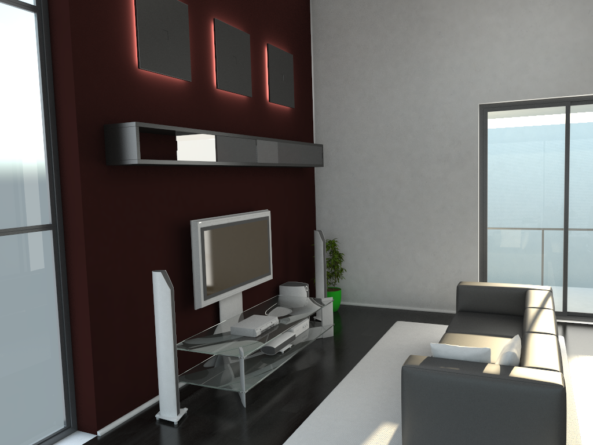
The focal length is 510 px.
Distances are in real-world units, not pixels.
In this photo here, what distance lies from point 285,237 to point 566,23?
4.17m

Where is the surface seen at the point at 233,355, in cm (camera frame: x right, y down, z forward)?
(-51, 108, 416)

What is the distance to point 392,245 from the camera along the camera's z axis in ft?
23.2

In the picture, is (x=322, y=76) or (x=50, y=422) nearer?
(x=50, y=422)

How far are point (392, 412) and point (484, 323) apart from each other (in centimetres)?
154

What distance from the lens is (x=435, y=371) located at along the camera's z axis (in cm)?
313

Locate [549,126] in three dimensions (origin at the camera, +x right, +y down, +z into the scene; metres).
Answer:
(3.06, -1.17, 6.22)

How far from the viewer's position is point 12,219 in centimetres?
339

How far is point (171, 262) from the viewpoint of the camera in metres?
4.54

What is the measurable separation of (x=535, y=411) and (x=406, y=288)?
4.16 m

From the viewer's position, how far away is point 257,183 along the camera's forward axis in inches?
233

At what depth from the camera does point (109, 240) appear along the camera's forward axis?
3869mm

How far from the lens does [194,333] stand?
15.9ft

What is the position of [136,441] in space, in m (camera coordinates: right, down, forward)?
(-1.15, 1.57, 3.68)

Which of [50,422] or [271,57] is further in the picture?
[271,57]

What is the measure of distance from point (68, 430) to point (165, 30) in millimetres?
3261

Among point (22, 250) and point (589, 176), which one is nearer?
point (22, 250)

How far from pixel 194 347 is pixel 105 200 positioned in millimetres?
1461

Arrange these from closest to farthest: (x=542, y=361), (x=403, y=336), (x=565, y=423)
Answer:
(x=565, y=423)
(x=542, y=361)
(x=403, y=336)

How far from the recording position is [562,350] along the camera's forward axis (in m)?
5.23

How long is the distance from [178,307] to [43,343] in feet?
4.08

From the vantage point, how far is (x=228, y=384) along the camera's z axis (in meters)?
4.30

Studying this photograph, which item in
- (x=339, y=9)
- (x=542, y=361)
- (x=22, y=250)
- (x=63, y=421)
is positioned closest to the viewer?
(x=542, y=361)
